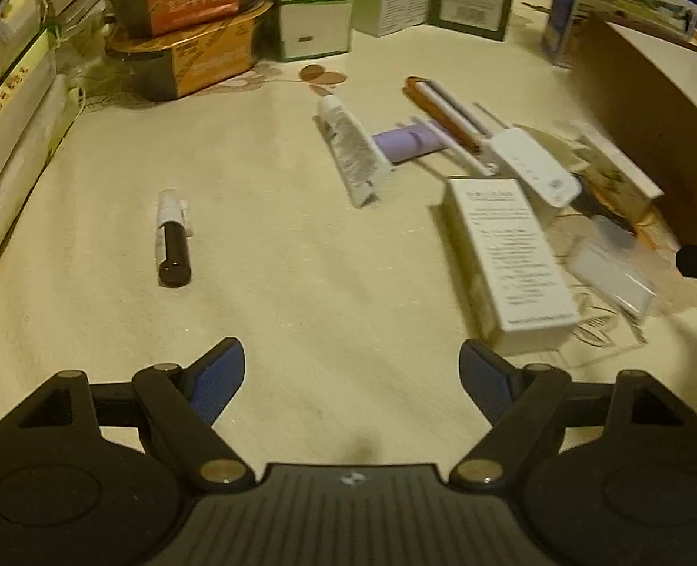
camera to the point at (368,248) distance pls
Measure in centimeters. Number only.
Answer: 33
Is the point at (572,270) at a shallower depth than the point at (282,377)? Answer yes or no.
Answer: No.
The point at (307,9) or the point at (283,377), farther from camera?
Answer: point at (307,9)
